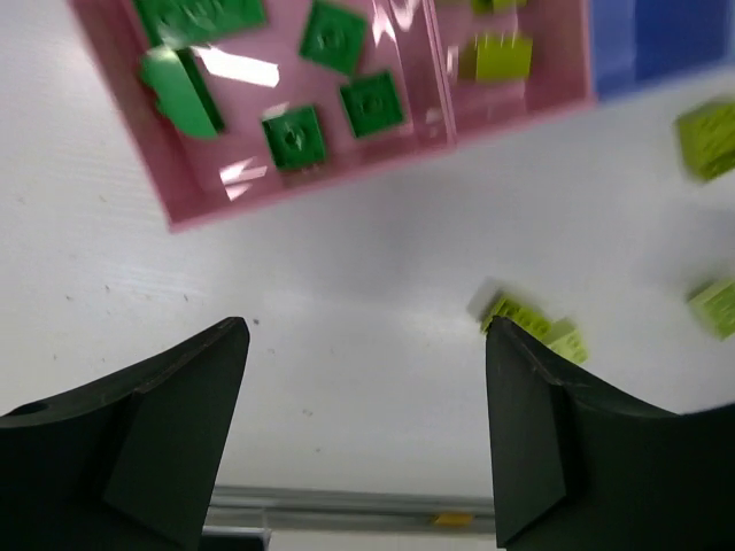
Operator: Which way should the camera pan to push the yellow-green lego at (713, 304) further from the centre of the view, right or left?
Options: right | left
Robot: left
Operator: If the yellow-green lego at (713, 304) must leave the photo by the nearest side, which way does it travel, right or left?
Options: right | left
Robot: right
Operator: Which vertical line of a 3x3 composition grid lies farther from the bare darker blue bin at (647, 40): right or left?
Options: left | right
Robot: left
Operator: Does a rightward nudge carry the bare darker blue bin at (647, 40) away from the centre or toward the centre of the image?
Options: away from the centre | toward the centre
Robot: away from the centre
